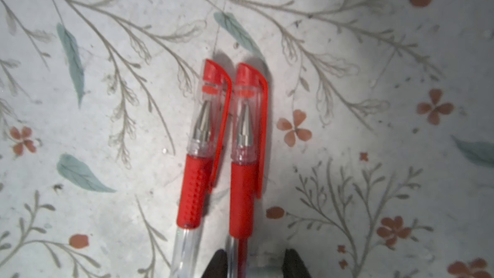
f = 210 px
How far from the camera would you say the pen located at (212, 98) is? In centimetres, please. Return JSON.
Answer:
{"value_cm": 8.6}
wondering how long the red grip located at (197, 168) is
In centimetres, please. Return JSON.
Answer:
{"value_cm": 2.9}
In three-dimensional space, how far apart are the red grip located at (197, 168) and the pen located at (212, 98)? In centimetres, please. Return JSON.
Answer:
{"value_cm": 2.8}
